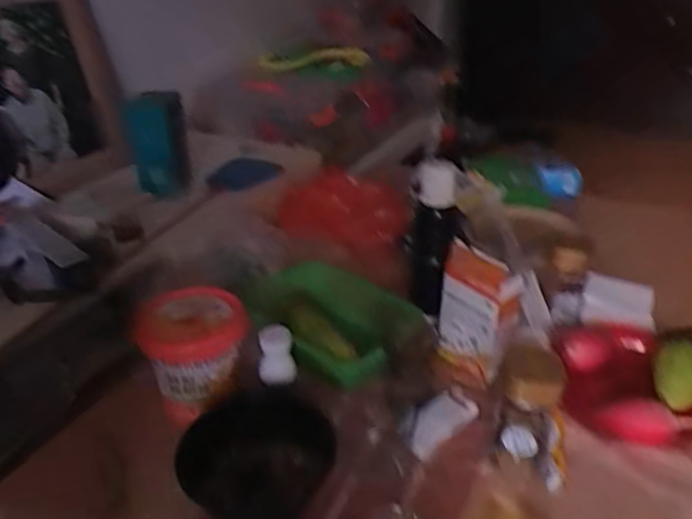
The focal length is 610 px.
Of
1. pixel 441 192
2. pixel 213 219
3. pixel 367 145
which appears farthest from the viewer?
pixel 367 145

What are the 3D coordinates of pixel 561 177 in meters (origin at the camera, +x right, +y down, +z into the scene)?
(0.473, -0.179, 1.332)

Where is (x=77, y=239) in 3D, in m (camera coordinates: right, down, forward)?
(-0.418, -0.031, 0.945)

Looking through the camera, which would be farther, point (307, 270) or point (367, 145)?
point (367, 145)

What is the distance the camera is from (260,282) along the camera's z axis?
0.966 metres

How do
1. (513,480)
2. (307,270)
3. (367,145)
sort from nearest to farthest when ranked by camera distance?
1. (513,480)
2. (307,270)
3. (367,145)

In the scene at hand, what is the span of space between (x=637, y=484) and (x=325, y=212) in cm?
64.4

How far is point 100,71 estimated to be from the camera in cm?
126.8

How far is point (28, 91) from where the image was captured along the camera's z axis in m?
1.103

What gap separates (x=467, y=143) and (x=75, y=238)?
141.4 centimetres

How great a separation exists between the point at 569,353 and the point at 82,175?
89.2 centimetres

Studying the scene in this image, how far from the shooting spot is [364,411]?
77.7 cm

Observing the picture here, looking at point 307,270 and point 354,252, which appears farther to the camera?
point 354,252

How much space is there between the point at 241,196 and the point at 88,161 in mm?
302

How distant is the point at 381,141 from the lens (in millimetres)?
1641

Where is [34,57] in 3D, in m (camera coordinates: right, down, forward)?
(-0.577, -0.375, 1.127)

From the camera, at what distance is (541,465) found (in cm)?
70.4

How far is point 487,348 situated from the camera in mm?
813

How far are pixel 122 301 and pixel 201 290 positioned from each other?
0.168 m

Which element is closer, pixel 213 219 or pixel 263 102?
pixel 213 219

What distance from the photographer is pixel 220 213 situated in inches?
42.44

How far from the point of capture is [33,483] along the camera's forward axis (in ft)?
2.366

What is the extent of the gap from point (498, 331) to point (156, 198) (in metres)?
0.693
